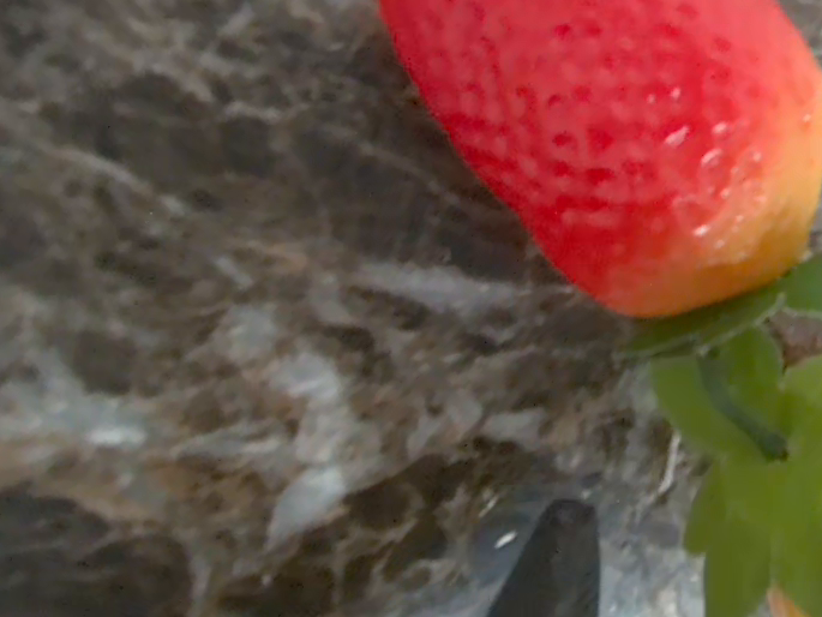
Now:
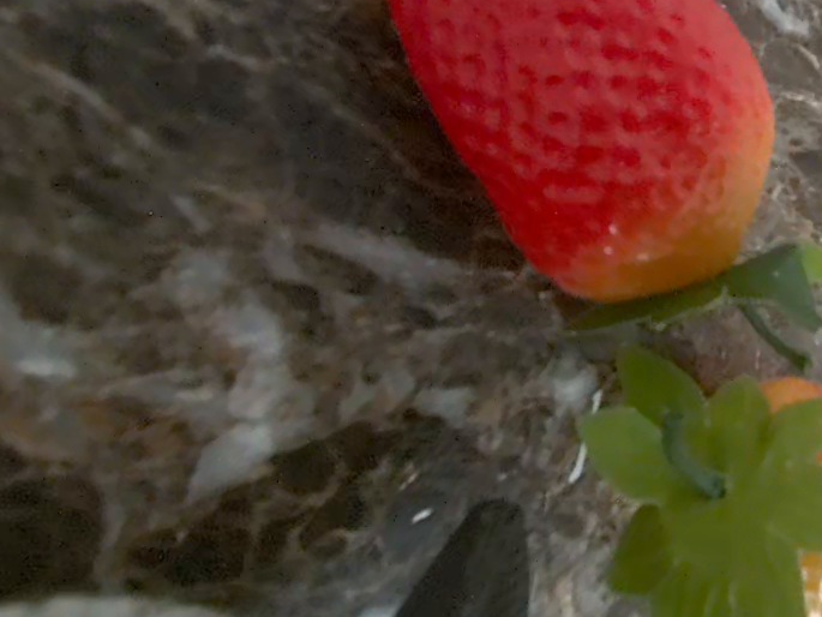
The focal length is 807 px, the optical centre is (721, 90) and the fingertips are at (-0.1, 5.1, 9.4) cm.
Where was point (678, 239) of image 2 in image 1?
[718, 249]
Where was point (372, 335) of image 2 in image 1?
[431, 368]
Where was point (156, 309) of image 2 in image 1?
[212, 368]
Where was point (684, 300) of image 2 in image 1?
[740, 309]
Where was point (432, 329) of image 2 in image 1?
[493, 354]
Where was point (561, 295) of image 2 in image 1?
[613, 311]
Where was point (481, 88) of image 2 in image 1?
[485, 116]
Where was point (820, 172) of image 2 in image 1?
out of view
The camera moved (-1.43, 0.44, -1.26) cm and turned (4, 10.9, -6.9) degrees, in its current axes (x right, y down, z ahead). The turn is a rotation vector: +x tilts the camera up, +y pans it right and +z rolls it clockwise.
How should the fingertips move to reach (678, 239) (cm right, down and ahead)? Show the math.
Match in image 1: (718, 249)
Lens distortion: small
Corrected for the turn = (718, 249) rotated by (-4, -10.9, 6.9) degrees = (538, 302)
Shift in x = 538 - 678 = -140 px
Pixels from centre = 538 - 721 = -183 px
Depth = (focal length * move right - pixels from centre * move ahead) / shift = (807 * (-1.43) - (-183) * (-1.26)) / (-140) = (-1154.01 - 230.58) / (-140) = -1384.59 / (-140) = 9.9 cm
Right of the camera = (x - centre x) * depth / focal length = (678 - 721) * 9.9 / 807 = -0.5 cm
Down from the camera = (y - centre y) * depth / focal length = (239 - 90) * 9.9 / 807 = 1.8 cm
From the fingertips = (right, down, depth) - fingertips = (-0.5, 1.8, 9.9) - (-0.1, 5.1, 9.4) = (-0.4, -3.3, 0.5) cm
Would closing now pinch that exact spot? no
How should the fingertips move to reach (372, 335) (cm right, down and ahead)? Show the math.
Match in image 1: (431, 368)
Lens distortion: small
Corrected for the turn = (431, 368) rotated by (-4, -10.9, 6.9) degrees = (191, 412)
Shift in x = 191 - 372 = -181 px
Pixels from centre = 191 - 721 = -530 px
Depth = (focal length * move right - pixels from centre * move ahead) / shift = (807 * (-1.43) - (-530) * (-1.26)) / (-181) = (-1154.01 - 667.8) / (-181) = -1821.81 / (-181) = 10.1 cm
Right of the camera ≈ -4.4 cm
Down from the camera ≈ 2.9 cm
From the fingertips = (right, down, depth) - fingertips = (-4.4, 2.9, 10.1) - (-0.1, 5.1, 9.4) = (-4.3, -2.2, 0.7) cm
Would closing now pinch that exact spot? no
